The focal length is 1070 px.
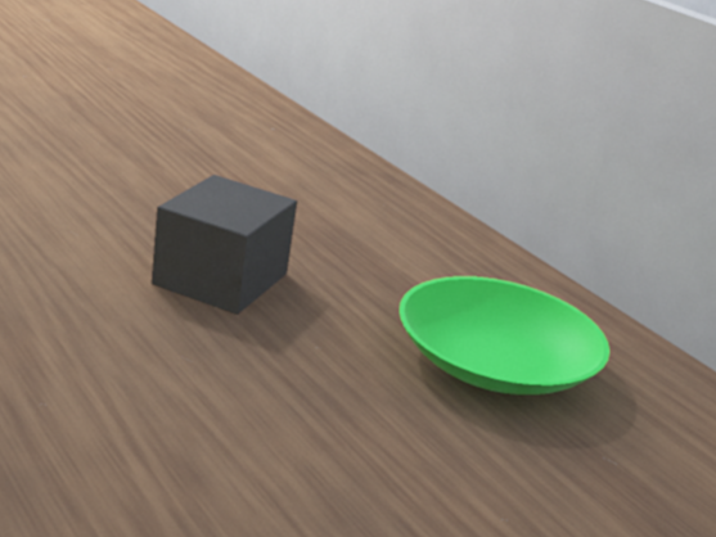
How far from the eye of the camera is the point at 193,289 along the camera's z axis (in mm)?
689

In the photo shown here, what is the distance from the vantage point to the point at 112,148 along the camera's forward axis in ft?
2.965

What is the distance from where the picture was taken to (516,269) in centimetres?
81.4

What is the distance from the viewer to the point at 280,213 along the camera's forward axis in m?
0.699

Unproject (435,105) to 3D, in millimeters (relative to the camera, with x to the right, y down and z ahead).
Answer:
(86, -183, 1221)

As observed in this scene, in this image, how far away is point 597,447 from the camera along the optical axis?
614mm

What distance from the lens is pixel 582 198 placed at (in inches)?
41.68

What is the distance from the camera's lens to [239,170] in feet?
2.968

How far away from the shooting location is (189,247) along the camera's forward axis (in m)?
0.678

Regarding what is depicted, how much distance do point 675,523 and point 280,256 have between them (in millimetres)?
306

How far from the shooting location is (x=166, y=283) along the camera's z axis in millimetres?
695

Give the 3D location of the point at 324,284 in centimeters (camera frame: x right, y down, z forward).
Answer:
(-2.3, 1.1, 74.1)

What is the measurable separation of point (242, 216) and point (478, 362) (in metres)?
0.176

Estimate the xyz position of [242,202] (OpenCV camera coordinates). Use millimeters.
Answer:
(-76, -43, 702)
